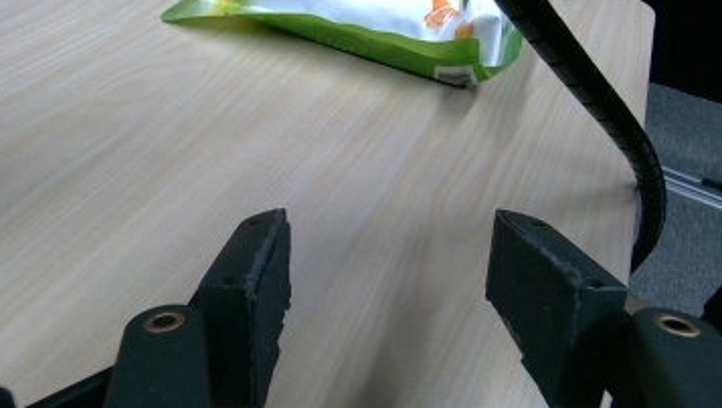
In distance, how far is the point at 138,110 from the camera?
0.215m

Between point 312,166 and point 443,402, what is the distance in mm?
114

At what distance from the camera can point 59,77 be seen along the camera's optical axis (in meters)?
0.225

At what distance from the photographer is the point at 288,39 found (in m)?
0.269

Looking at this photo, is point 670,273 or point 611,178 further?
point 670,273

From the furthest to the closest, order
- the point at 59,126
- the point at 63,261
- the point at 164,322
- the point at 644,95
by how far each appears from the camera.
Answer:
1. the point at 644,95
2. the point at 59,126
3. the point at 63,261
4. the point at 164,322

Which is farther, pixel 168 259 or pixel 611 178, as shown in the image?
pixel 611 178

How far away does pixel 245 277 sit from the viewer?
2.87 inches

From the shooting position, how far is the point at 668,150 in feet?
4.134

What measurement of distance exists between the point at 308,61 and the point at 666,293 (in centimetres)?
100.3

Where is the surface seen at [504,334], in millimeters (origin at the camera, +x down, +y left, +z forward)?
(47, -52, 158)

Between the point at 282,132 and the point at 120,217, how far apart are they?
0.082 m

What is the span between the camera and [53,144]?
0.195 m

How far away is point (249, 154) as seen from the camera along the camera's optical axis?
0.668 feet

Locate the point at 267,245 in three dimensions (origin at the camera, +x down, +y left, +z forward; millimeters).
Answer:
(8, 18, 86)

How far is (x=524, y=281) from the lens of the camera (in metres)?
0.088

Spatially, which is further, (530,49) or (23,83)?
(530,49)

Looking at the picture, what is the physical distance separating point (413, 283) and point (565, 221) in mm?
80

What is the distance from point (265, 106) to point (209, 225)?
0.079 m

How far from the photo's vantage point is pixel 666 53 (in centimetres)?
112.5

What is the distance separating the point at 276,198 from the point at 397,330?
76mm

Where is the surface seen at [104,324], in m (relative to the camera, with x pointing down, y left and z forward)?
(0.041, 0.087, 0.145)

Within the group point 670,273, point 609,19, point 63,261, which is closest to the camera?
point 63,261
